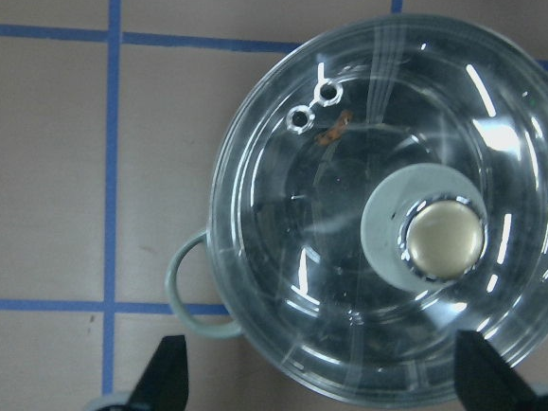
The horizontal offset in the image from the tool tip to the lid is 0.048 meters right.
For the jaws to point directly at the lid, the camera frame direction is up.
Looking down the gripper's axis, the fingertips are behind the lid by 0.076 meters.
